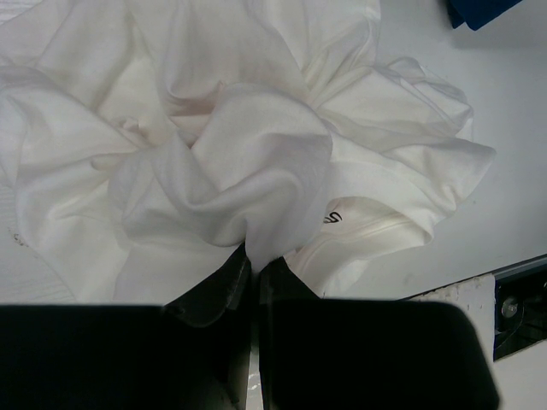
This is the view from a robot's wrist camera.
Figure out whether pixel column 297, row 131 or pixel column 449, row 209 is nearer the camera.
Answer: pixel column 297, row 131
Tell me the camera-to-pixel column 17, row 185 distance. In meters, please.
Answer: 0.213
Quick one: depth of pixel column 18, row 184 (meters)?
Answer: 0.213
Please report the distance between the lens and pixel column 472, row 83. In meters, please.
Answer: 0.362
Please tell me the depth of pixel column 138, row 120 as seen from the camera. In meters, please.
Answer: 0.257
